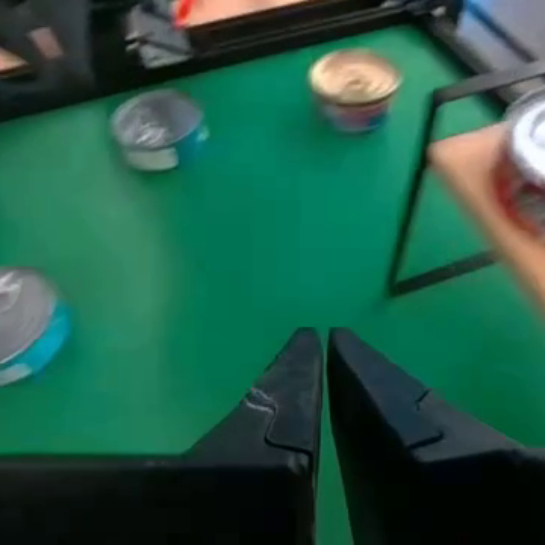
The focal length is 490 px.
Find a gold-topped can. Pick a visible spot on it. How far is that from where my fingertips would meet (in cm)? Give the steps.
Where the fingertips would meet: pixel (332, 353), depth: about 10.9 cm
Gold-topped can: pixel (353, 77), depth: about 47.7 cm
Forward = object depth - fingertip depth = 47.7 - 10.9 = 36.8 cm
Right of the fingertips: about 5.7 cm
Down from the fingertips: about -20.4 cm
Total distance = sqrt(forward^2 + right^2 + down^2) = sqrt(36.8^2 + 5.7^2 + (-20.4)^2) = 42.5 cm
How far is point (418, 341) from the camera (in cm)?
35.9
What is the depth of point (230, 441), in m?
0.06
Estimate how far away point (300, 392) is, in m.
0.07
